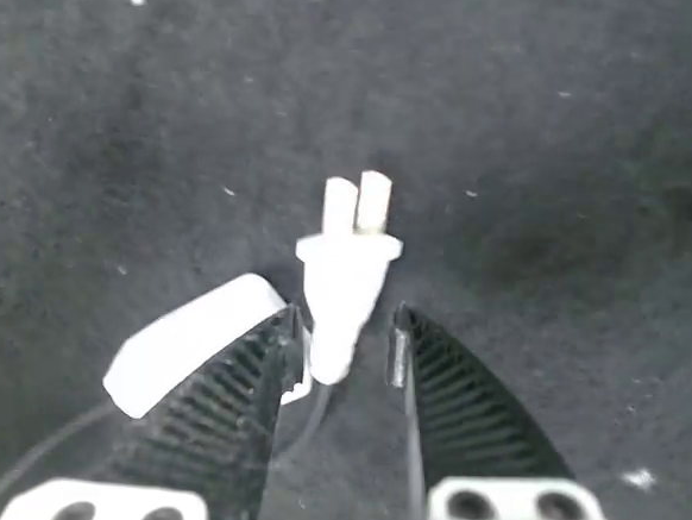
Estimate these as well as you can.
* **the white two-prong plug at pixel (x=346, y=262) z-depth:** 0.128 m
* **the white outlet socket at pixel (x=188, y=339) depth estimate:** 0.138 m
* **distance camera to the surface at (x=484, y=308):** 0.143 m
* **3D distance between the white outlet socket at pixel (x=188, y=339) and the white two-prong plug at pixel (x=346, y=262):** 0.046 m
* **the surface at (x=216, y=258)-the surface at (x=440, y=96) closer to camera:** the surface at (x=440, y=96)
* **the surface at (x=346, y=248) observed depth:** 0.128 m
